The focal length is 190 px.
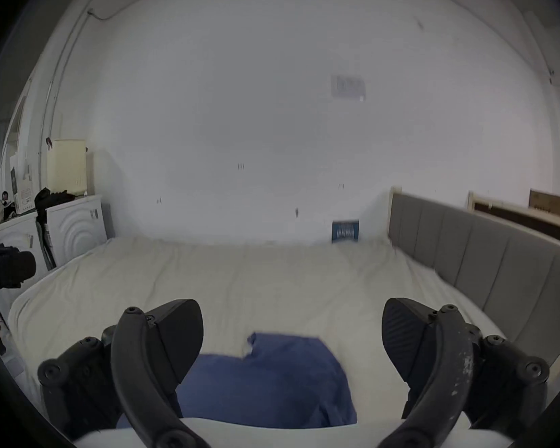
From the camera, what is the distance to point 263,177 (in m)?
1.137

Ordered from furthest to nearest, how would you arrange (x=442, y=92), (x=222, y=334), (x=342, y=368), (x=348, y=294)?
(x=442, y=92) > (x=348, y=294) > (x=222, y=334) > (x=342, y=368)

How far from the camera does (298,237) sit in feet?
3.991

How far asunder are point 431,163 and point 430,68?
78.7 cm

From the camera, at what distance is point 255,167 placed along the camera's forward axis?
112.4 cm

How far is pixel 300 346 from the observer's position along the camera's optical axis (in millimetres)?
404

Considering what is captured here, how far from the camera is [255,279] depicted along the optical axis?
2.479 feet

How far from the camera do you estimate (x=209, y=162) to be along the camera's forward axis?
1.133 metres

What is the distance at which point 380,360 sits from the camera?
1.120 ft

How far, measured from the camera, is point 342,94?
0.965 m

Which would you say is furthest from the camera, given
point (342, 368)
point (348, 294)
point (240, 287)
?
point (240, 287)

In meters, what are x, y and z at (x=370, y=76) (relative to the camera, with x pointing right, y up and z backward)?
(0.577, 0.959, -0.904)

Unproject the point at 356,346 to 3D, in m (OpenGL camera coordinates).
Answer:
(0.186, -0.315, -0.401)

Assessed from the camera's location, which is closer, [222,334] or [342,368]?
[342,368]

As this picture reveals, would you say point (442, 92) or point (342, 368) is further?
point (442, 92)

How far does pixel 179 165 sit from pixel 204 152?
0.205 meters

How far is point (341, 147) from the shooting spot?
105.7 centimetres

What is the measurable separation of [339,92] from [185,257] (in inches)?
51.64

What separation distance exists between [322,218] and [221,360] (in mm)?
969

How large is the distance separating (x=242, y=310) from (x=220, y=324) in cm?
8.9

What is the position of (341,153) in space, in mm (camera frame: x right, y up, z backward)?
(369, 425, -1068)

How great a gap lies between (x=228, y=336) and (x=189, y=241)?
3.194ft
